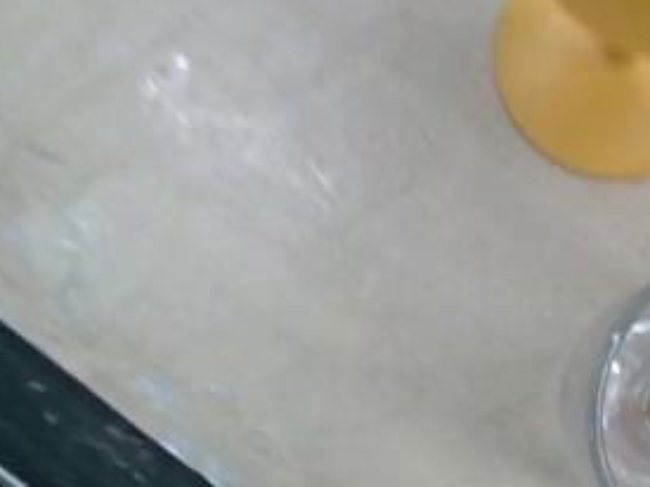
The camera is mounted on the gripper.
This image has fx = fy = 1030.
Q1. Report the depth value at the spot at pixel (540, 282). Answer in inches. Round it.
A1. 12

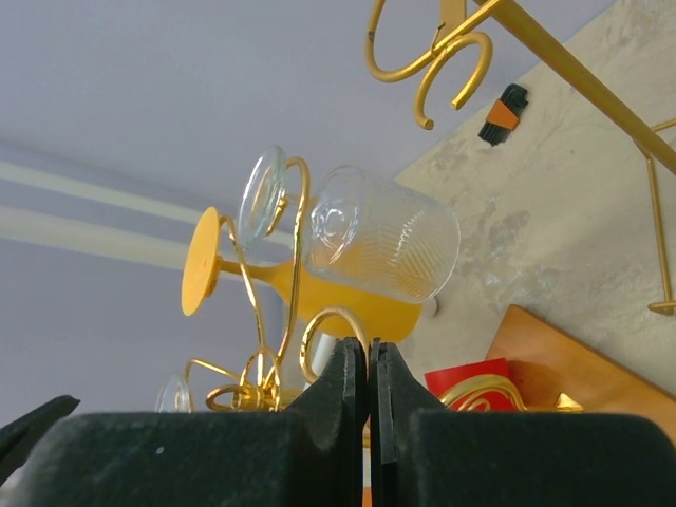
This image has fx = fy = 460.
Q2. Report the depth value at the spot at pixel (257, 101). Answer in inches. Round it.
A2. 24

